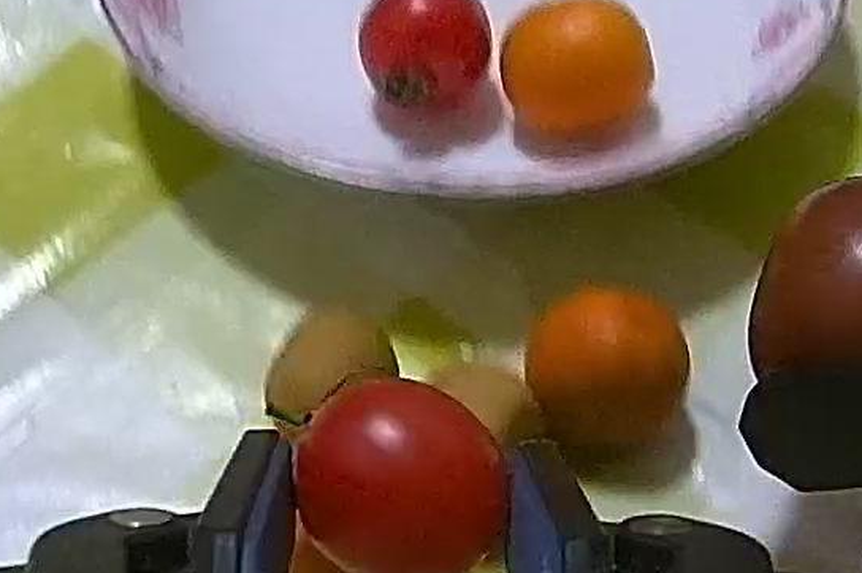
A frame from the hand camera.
<question>Pulled directly away from the camera, would the red cherry tomato at pixel (401, 488) lead the way ahead of the smaller orange at pixel (604, 366)?</question>
<answer>no</answer>
<question>If someone wrongly assumed the red cherry tomato at pixel (401, 488) and the smaller orange at pixel (604, 366) were equally far from the camera, would they underestimate or overestimate how big the red cherry tomato at pixel (401, 488) is compared with the smaller orange at pixel (604, 366)?</question>
<answer>overestimate</answer>
<question>To push the smaller orange at pixel (604, 366) off the nearer of the photo's left and right edges, which side of it do I poke, right or left?</question>
<answer>left</answer>
<question>Tap the smaller orange at pixel (604, 366) on its right side, camera view. Does the smaller orange at pixel (604, 366) end up closer or farther, relative to the red cherry tomato at pixel (401, 488)?</question>
<answer>closer</answer>
